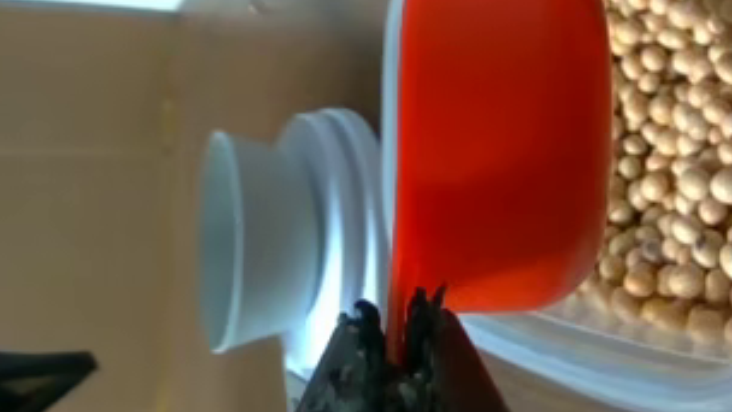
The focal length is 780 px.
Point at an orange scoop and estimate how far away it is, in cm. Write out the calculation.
Pixel: (504, 34)
Edge pixels: (398, 134), (610, 143)
Apparent size = √((610 − 398)² + (143 − 134)²) = 212 px
Real size ≈ 3.1 cm
Depth = focal length × real size / apparent size = 780 × 3.1 / 212 = 11.4 cm
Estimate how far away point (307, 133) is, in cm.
43.4
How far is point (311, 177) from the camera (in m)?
0.417
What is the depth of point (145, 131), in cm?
118.7
